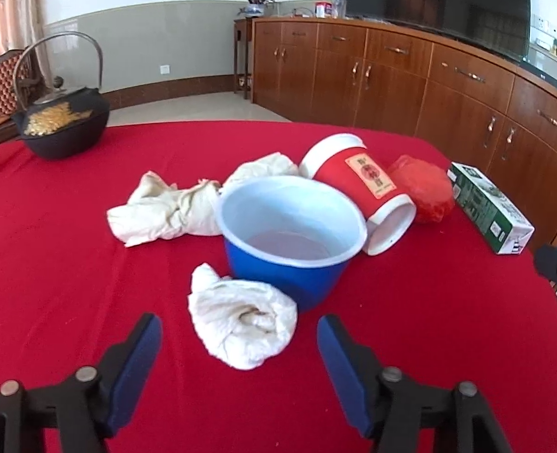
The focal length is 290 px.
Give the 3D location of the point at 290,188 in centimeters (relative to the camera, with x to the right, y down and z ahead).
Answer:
(0.8, -2.5, 18.7)

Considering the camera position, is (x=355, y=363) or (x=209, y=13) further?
(x=209, y=13)

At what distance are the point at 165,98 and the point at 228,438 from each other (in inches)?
107.96

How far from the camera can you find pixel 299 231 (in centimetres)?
19.2

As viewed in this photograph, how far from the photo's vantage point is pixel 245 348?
12.5 centimetres

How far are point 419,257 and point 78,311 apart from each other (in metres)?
0.259

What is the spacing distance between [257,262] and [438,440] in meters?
0.109

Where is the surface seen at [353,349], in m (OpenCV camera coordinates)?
(0.027, 0.041, 0.088)

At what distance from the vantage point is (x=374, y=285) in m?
0.187

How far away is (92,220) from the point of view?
8.45 inches

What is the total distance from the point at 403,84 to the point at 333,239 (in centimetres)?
124.6

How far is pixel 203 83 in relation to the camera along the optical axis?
7.854 feet

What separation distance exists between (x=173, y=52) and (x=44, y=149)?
2.380 metres

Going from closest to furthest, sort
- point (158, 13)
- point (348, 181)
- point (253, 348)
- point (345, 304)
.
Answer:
point (253, 348), point (345, 304), point (348, 181), point (158, 13)

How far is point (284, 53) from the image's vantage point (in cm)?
167.9

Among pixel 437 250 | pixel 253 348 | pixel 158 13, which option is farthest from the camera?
pixel 158 13

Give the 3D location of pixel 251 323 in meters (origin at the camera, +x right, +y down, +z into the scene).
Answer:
(-0.012, 0.046, 0.130)

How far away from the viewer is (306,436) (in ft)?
0.347

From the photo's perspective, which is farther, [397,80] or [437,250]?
[397,80]

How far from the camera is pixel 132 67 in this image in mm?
1953

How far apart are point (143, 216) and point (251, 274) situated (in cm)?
9.6

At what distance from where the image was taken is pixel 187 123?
1.401 ft

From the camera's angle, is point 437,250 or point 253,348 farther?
point 437,250
